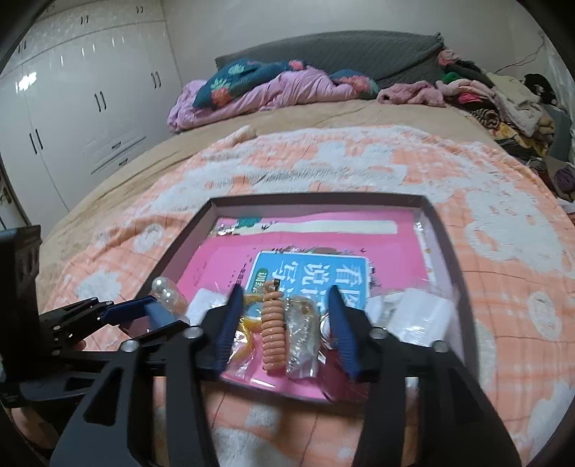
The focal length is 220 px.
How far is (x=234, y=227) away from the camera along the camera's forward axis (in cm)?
31.0

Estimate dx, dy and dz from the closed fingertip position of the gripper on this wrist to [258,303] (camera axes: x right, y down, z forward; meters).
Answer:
(-0.026, 0.025, 0.066)

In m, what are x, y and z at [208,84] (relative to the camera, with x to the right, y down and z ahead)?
(-0.510, -1.003, 1.146)

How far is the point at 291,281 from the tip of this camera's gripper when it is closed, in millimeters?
89

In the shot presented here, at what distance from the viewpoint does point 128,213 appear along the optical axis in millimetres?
447

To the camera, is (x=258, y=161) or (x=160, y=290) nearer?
(x=160, y=290)

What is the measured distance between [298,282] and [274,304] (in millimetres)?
49

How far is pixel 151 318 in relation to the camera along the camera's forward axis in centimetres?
15.1

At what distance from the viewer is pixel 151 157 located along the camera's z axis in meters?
0.96

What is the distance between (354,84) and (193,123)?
1106mm

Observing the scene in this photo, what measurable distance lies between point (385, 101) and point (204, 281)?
4.172 ft

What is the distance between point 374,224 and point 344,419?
22.0cm

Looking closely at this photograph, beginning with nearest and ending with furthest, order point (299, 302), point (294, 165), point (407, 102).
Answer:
point (299, 302) < point (294, 165) < point (407, 102)

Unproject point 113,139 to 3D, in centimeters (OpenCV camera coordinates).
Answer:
(-171.8, -96.1, 153.9)

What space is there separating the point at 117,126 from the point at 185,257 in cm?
232.3

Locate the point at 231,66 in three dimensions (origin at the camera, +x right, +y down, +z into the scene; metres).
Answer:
(-0.371, -1.170, 1.161)

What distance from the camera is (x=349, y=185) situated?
0.34 m

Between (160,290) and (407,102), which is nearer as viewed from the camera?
(160,290)

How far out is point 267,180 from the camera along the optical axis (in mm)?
403

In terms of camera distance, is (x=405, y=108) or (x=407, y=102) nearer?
(x=405, y=108)

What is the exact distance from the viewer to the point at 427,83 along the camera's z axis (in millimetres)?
966

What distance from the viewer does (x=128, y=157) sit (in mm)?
1772

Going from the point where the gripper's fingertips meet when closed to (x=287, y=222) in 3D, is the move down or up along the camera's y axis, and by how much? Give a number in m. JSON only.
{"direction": "up", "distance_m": 0.055}

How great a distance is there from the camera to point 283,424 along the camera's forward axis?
0.391 feet

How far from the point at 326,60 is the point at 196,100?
1114 millimetres

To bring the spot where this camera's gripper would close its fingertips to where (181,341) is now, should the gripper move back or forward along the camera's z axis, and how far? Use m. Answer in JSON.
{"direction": "back", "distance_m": 0.060}

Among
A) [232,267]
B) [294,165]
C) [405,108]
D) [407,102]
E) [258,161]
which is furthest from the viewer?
[407,102]
